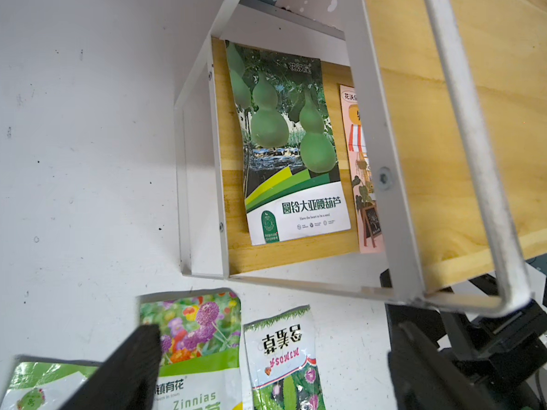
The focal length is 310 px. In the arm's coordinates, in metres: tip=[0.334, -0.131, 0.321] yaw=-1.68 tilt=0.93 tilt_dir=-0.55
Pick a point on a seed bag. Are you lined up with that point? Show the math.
Seed bag: at (280, 340)
Where the gripper would land, going straight down: (139, 294)
Error right in the picture ≈ 0.180 m
Error up in the picture ≈ -0.057 m
Picture right, in the arm's axes = (cos(yaw), sin(yaw)) = (cos(-1.68), sin(-1.68)) = (-0.109, -0.994)
Picture up, in the arm's axes = (-sin(yaw), cos(yaw)) = (0.994, -0.109)
Move = error right × picture right + error up × picture up = 0.180 × (-0.109, -0.994) + (-0.057) × (0.994, -0.109) = (-0.076, -0.173) m
New position = tip + move = (0.334, -0.131) + (-0.076, -0.173) = (0.258, -0.304) m
Distance to move = √((-0.076)² + (-0.173)²) = 0.189 m
Lined up (within 0.02 m)? 0.189 ≥ 0.02, so no
